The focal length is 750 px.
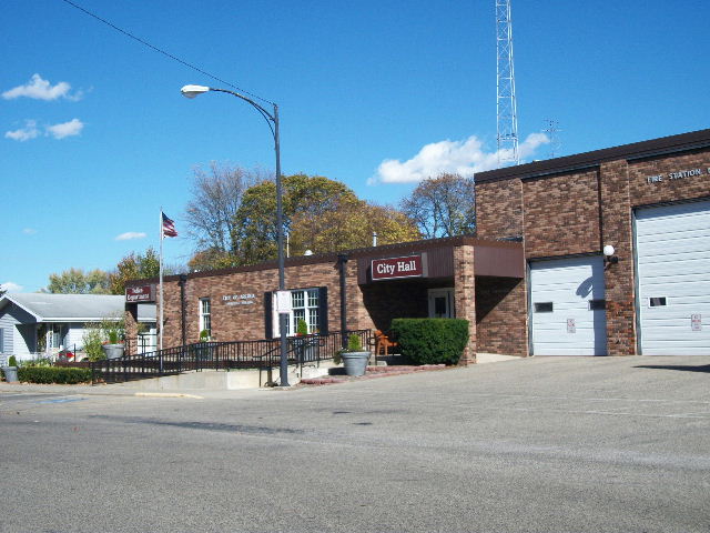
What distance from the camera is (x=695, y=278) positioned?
871 inches

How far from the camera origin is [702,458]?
28.9 feet

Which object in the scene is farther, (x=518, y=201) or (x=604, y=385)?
(x=518, y=201)

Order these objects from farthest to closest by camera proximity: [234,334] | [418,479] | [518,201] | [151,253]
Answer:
1. [151,253]
2. [234,334]
3. [518,201]
4. [418,479]

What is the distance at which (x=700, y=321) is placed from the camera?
22.1 meters

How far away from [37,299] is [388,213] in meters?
27.4

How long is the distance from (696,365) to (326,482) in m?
14.7

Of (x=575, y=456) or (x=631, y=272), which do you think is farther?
(x=631, y=272)

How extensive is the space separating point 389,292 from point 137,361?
35.0 ft

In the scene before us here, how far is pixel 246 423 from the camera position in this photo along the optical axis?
552 inches

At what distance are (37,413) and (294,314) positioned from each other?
43.8ft

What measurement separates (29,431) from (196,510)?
8335 millimetres

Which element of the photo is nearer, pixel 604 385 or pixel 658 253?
pixel 604 385

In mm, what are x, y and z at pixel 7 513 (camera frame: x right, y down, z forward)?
(-3254, 2310, 7039)

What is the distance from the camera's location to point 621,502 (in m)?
6.82

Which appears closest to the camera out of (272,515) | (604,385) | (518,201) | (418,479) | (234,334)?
(272,515)

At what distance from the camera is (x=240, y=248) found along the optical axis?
60.7 metres

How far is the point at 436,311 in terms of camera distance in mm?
29859

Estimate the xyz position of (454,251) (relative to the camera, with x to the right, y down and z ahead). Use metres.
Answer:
(3.18, -0.48, 24.12)

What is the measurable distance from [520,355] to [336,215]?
30296mm

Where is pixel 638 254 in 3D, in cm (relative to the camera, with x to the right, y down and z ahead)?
(875, -36, 2323)

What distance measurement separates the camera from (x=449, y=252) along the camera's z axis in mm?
24203

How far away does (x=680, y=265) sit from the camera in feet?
73.5
